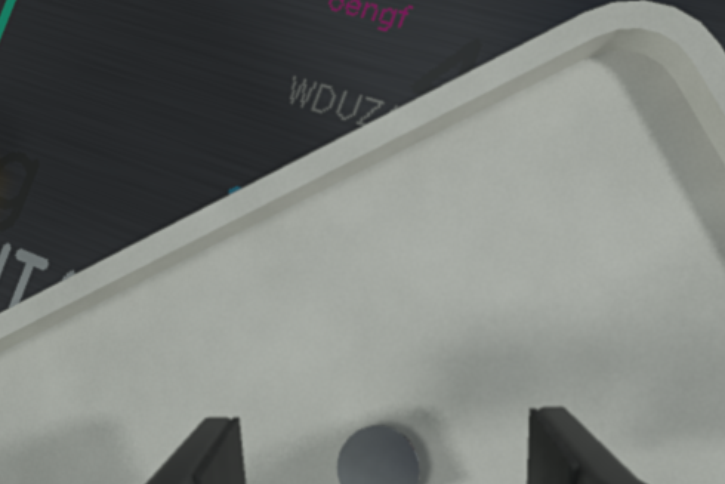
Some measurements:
- What vertical offset, in the gripper frame, lies between the coin and the gripper's approach axis?
- Down 1.6 cm
- Work out how the tool tip must move in its own frame to touch the tray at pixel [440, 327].
a) right 1.6 cm; up 2.3 cm; forward 3.1 cm
b) right 1.6 cm; down 2.3 cm; forward 3.1 cm
- a
- How far sideways, vertically and forward or back is the spot at pixel [460, 212] from the tool tip?
a) right 2.3 cm; up 5.6 cm; forward 3.9 cm
b) left 2.3 cm; down 5.6 cm; forward 3.9 cm
c) left 2.3 cm; up 5.6 cm; forward 3.9 cm
d) right 2.3 cm; down 5.6 cm; forward 3.9 cm
- a
- Sideways and up-down adjustment to point the claw at the spot at pixel [278, 82]?
a) left 3.4 cm; down 9.7 cm
b) left 3.4 cm; up 9.7 cm
c) right 3.4 cm; down 9.7 cm
d) right 3.4 cm; up 9.7 cm
- b
- Forward distance along the gripper's axis, fingertips to the coin?
- 2.0 cm
- How far forward until the jaws are level with the spot at pixel [278, 82]?
a) 11.1 cm
b) 18.9 cm
c) 6.6 cm
- c
